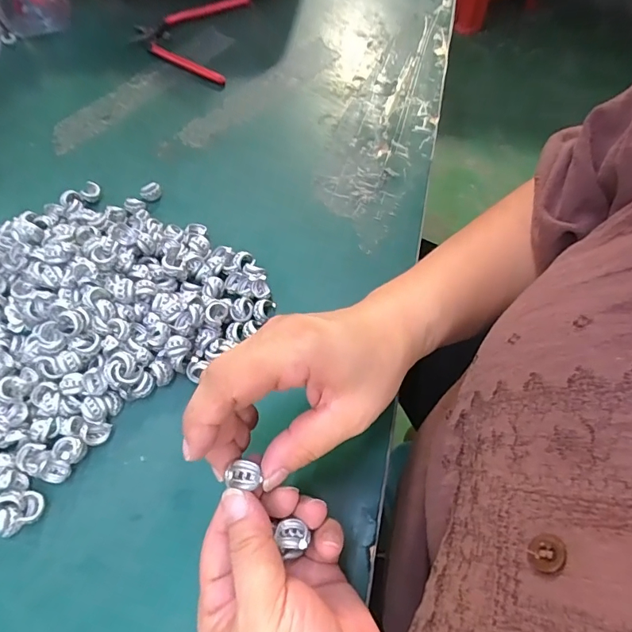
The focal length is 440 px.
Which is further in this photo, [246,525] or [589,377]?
[246,525]

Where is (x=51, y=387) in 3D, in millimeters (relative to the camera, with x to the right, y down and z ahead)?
(-177, 48, 302)

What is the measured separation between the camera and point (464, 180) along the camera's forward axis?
1395 millimetres

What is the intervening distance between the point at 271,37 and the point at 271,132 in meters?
0.171

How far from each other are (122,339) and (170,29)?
0.390m

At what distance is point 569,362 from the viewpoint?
0.181m

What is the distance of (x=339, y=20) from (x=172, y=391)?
463 millimetres

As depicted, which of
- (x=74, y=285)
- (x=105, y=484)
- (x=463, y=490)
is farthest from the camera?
(x=74, y=285)

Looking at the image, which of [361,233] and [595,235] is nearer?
[595,235]

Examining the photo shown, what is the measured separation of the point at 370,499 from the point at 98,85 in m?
0.495

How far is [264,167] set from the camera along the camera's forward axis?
414 millimetres

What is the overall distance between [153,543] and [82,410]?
96mm

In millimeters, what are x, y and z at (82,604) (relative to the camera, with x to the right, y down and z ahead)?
(-134, 166, 259)

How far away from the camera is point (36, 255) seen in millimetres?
339

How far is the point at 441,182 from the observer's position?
1.396 metres

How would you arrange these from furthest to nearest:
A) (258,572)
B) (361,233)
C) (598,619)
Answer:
(361,233) → (258,572) → (598,619)

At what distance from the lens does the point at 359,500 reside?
0.280m

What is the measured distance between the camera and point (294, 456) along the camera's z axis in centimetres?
21.4

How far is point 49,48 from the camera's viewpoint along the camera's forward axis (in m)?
0.511

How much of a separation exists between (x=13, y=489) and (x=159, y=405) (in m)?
0.096

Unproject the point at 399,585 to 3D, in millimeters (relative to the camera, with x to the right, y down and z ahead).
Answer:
(62, 200, 330)

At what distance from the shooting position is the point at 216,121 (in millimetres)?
440

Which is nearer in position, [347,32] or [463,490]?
[463,490]
